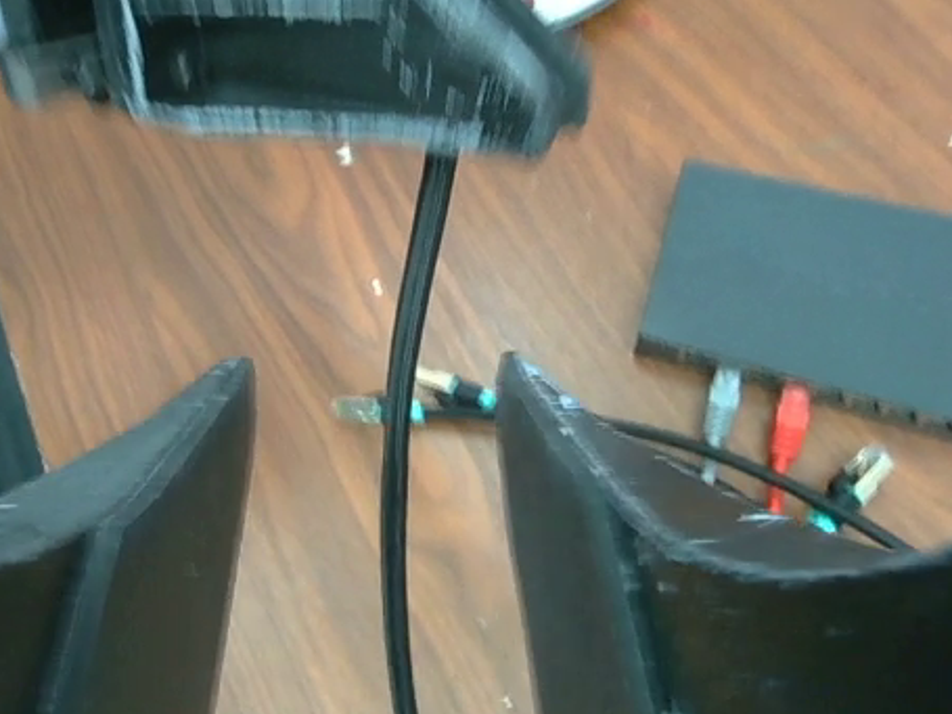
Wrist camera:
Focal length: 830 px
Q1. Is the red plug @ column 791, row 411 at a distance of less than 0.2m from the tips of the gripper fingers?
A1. no

